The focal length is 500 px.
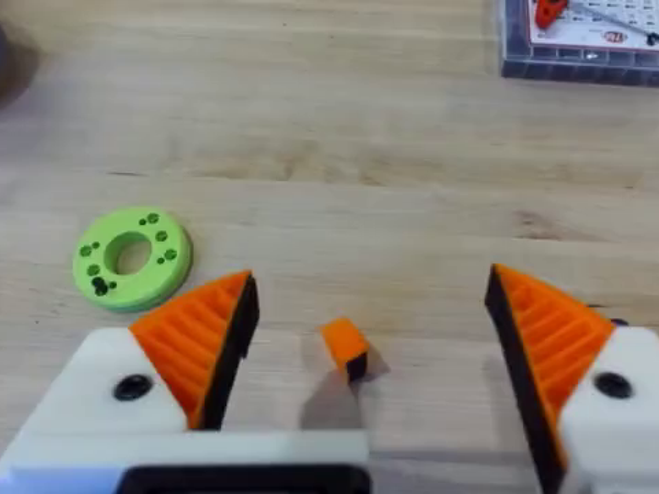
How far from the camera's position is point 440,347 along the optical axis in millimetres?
394

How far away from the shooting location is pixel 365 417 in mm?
377

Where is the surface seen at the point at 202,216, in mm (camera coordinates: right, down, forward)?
(-112, -28, 453)

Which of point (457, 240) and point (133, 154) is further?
point (133, 154)

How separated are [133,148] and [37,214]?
100mm

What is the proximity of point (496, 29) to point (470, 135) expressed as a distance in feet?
0.47

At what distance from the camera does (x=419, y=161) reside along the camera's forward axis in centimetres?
46.2

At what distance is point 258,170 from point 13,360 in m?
0.25

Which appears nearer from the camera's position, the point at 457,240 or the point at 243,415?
the point at 243,415

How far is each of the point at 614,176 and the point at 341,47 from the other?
0.979 feet

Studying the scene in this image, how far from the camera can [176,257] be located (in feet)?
1.37

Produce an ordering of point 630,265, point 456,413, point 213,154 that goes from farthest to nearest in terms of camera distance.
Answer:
1. point 213,154
2. point 630,265
3. point 456,413

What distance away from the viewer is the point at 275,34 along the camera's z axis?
1.751 feet

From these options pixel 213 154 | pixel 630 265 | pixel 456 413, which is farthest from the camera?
pixel 213 154

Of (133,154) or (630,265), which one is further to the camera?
(133,154)

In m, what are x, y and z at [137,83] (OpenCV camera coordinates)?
(-0.192, -0.165, 0.517)

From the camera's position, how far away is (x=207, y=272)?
1.415 feet

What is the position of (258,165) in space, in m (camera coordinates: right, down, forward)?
(-0.065, -0.076, 0.470)

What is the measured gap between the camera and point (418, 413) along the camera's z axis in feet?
1.23

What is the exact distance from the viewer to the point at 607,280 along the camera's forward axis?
0.41 meters

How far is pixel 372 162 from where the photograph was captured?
0.46 metres

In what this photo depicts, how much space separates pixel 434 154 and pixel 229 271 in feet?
0.70

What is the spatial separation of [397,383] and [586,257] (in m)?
0.20
